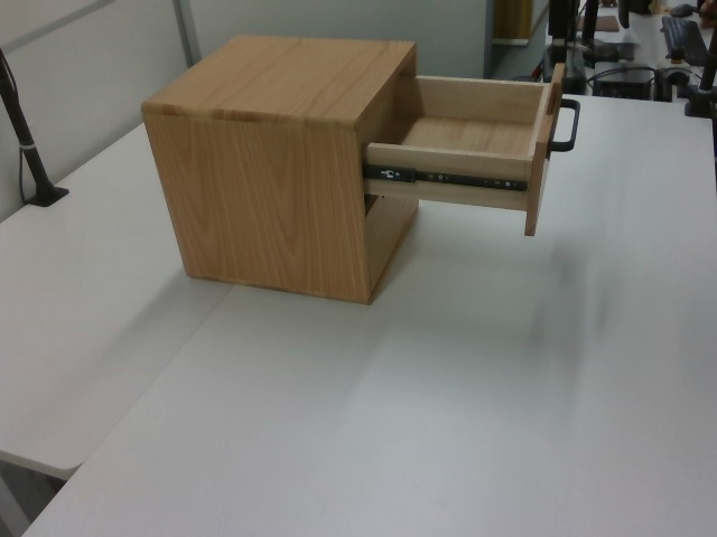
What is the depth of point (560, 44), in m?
0.997
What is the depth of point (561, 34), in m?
0.971
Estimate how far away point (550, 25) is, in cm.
97.1
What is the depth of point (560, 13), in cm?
95.9
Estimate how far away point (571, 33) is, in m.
1.078
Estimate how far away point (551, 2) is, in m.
0.957
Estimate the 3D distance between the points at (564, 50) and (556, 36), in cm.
3.7
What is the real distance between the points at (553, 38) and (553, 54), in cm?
2.4
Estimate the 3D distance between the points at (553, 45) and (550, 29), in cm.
3.3
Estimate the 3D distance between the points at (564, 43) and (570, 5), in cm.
5.3
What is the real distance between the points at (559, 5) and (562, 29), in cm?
3.4
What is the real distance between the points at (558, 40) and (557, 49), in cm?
1.3
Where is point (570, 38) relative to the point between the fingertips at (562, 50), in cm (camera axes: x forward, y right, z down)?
2.7, 2.1, -2.8
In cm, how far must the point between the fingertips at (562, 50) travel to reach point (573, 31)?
4.7
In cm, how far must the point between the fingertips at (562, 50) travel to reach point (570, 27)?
4.9
